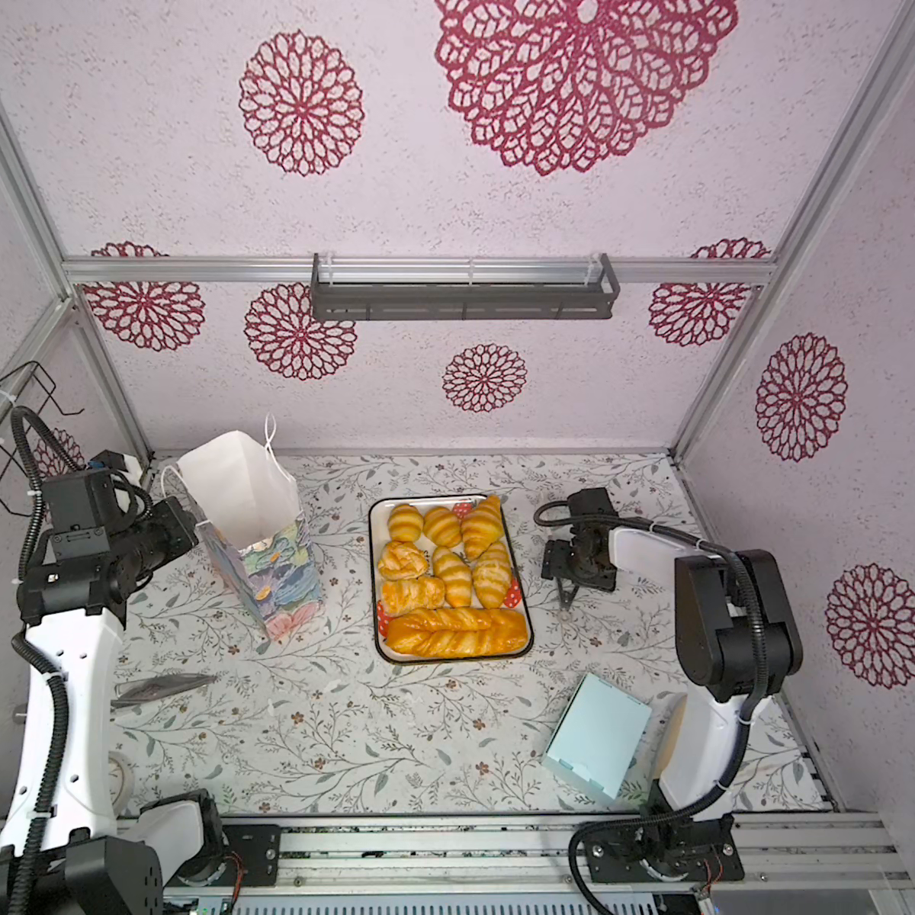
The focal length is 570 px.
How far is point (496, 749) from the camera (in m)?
0.850
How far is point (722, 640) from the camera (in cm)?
54.2
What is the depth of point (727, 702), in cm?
56.2
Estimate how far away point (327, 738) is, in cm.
86.0
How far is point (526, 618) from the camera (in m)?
0.969
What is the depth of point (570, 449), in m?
1.270
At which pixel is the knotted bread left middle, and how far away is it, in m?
(397, 560), 1.013 m
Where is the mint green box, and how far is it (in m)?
(599, 724), 0.838 m
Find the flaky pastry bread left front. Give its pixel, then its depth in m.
(401, 594), 0.968 m
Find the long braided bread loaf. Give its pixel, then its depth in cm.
(425, 632), 92.6 cm
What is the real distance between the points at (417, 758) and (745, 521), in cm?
77.3
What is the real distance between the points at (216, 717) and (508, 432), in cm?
81.9
